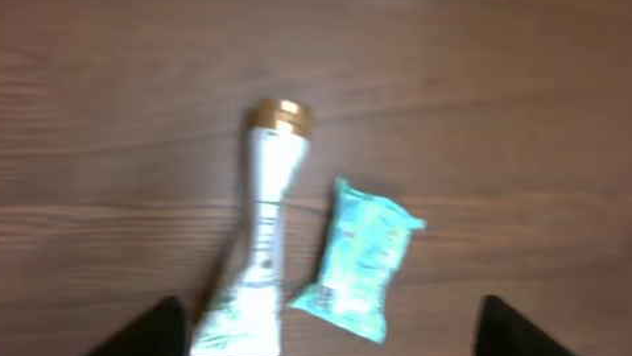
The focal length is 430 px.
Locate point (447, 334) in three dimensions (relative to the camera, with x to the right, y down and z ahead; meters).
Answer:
(0.128, 0.152, 0.416)

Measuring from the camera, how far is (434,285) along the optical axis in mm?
416

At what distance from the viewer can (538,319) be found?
0.44m

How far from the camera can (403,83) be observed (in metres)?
0.42

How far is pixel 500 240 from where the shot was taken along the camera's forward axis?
437 mm

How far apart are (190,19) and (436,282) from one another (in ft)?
1.10

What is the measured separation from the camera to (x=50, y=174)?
34.2 centimetres

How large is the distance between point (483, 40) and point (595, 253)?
26.5 cm

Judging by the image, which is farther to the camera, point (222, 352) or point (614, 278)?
point (614, 278)

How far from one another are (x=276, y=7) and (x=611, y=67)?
39.5 centimetres

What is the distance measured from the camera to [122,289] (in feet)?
1.15

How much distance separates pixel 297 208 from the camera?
389mm

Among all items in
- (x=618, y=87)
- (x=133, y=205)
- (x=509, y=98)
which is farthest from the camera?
(x=618, y=87)

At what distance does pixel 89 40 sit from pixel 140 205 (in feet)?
0.47

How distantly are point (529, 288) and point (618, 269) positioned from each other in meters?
0.12

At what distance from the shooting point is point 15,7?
0.34m

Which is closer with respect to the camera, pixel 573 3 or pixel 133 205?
pixel 133 205

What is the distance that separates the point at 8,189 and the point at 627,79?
640mm

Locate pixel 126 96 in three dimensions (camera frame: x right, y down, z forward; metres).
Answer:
(-0.159, -0.068, 0.359)

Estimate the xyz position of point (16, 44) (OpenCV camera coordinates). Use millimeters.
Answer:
(-240, -107, 342)

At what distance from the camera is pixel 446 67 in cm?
43.5

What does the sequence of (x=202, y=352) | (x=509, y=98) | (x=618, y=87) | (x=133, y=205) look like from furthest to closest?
(x=618, y=87) → (x=509, y=98) → (x=133, y=205) → (x=202, y=352)

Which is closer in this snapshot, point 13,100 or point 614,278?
point 13,100
